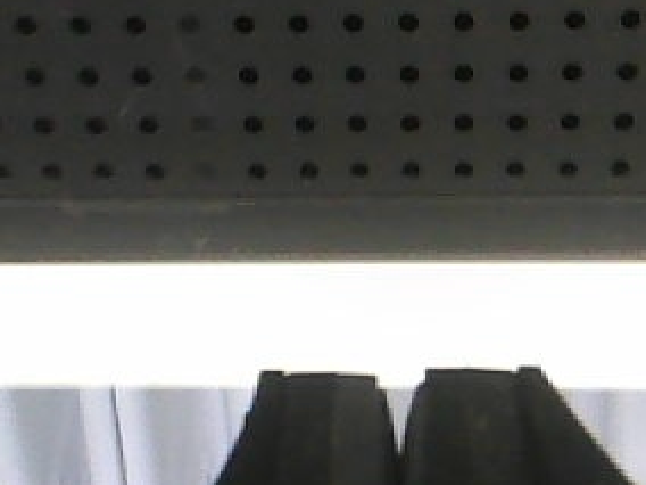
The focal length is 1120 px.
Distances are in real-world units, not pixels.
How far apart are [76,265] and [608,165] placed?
0.571 feet

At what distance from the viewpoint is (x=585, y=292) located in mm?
349

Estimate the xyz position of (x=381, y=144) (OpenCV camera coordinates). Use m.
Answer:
(0.018, -0.030, 0.349)

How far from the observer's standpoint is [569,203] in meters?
0.350

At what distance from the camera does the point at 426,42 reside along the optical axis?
0.332 metres

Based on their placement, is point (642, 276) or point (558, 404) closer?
point (558, 404)

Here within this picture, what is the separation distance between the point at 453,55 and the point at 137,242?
12.1 centimetres

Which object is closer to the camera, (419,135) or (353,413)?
(353,413)

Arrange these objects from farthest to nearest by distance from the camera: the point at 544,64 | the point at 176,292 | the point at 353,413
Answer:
the point at 176,292 > the point at 544,64 > the point at 353,413

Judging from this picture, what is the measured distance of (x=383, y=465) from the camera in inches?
3.80

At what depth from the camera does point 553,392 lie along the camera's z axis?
10.7 centimetres

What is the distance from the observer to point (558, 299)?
35.1 cm

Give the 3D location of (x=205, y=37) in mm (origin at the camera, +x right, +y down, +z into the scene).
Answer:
(-35, -62, 339)

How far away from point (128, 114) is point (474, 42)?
11.0 centimetres

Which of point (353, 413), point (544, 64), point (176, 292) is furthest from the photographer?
point (176, 292)

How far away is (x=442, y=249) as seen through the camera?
0.362 m

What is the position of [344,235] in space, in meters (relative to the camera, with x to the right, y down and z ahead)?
(0.007, -0.002, 0.363)

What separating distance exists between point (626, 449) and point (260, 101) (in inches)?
38.28

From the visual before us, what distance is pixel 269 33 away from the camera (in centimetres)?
33.6

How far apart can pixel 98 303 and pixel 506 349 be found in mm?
130

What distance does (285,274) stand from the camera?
36.2 cm

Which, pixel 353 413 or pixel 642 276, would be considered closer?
pixel 353 413

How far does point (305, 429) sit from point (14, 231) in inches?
11.55
